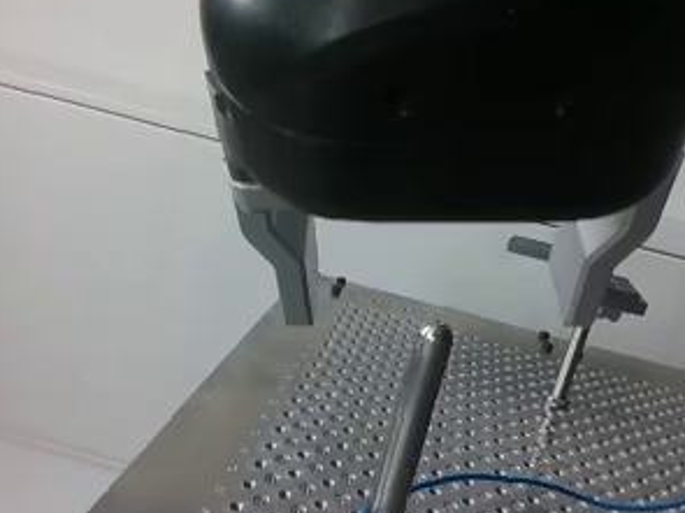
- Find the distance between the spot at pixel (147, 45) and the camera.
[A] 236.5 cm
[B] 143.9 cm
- B
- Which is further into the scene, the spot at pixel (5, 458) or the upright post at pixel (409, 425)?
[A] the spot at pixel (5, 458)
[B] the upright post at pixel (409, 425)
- A
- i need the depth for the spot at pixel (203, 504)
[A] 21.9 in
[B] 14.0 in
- B
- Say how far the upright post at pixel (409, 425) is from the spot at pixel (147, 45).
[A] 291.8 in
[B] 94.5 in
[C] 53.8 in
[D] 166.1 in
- C
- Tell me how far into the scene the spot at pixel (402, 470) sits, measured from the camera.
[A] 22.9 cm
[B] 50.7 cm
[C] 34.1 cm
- A
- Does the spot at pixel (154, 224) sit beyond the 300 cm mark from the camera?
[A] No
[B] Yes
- A
